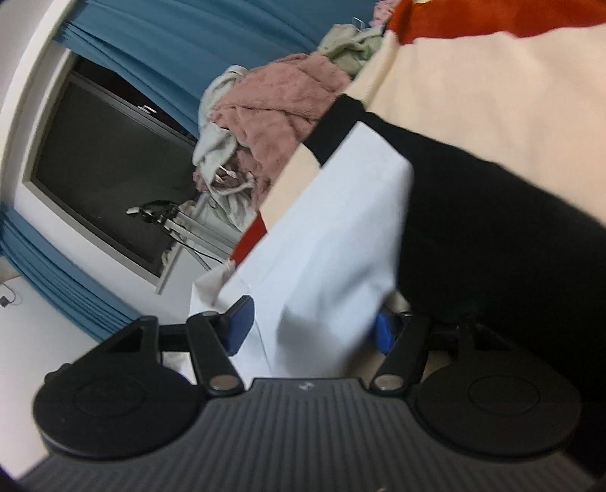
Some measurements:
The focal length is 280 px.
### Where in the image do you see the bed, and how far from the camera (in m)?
[492, 95], 0.12 meters

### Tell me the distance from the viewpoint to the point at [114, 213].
1.61 meters from the camera.

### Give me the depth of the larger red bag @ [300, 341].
I'd need a view that shows the larger red bag, and this one doesn't.

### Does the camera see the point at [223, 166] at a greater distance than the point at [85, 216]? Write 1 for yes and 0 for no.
0

